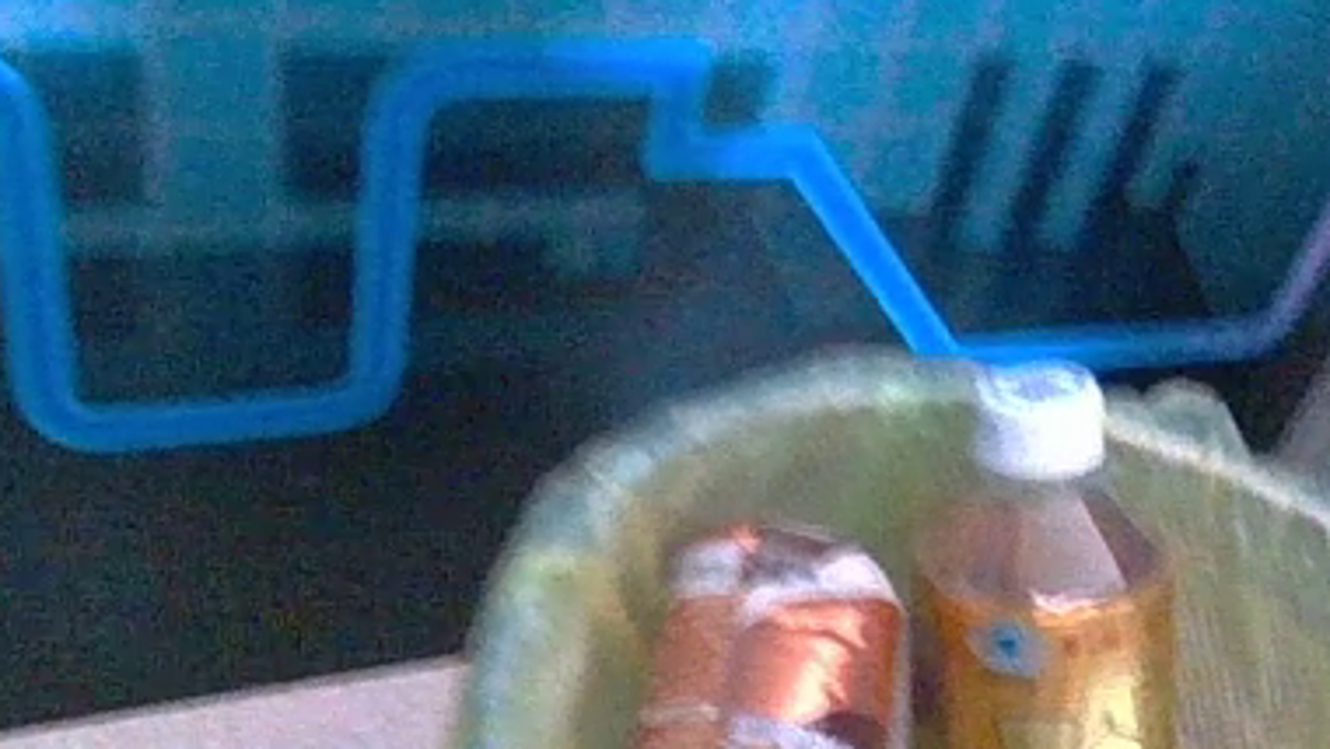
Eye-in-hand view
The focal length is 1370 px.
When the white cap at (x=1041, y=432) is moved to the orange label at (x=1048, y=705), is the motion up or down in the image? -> Down.
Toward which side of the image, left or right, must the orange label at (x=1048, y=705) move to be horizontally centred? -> Left.
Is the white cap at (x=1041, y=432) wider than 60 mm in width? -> No.
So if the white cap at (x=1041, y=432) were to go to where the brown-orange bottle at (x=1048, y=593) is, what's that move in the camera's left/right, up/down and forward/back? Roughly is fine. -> 4 mm right, 39 mm down, 7 mm forward.
